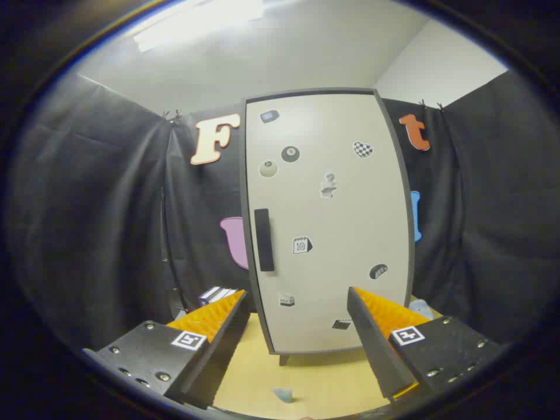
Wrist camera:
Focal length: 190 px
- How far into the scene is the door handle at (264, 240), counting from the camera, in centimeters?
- I'd say 39.4 cm.
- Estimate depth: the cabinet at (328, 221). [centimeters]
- The cabinet at (328, 221) sits about 38.5 cm away.
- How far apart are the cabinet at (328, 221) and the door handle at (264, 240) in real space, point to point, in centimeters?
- I'd say 13.9 cm.
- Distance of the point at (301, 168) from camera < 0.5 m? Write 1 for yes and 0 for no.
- 1
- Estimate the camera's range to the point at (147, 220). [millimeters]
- It's roughly 863 mm from the lens.
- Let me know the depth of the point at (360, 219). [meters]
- Close to 0.373 m.
